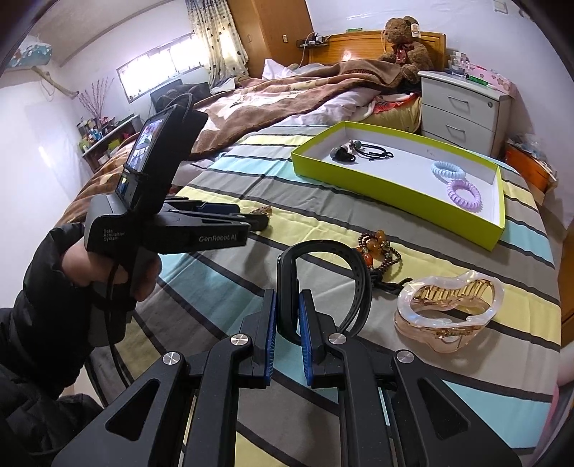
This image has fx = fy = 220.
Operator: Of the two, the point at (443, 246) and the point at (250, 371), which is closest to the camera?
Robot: the point at (250, 371)
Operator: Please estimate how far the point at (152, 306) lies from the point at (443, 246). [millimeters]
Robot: 309 millimeters
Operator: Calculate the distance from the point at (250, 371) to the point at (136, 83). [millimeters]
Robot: 3122 millimeters
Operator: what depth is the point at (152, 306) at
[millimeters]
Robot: 204 millimeters
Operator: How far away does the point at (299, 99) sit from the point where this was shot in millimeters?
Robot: 882 millimeters
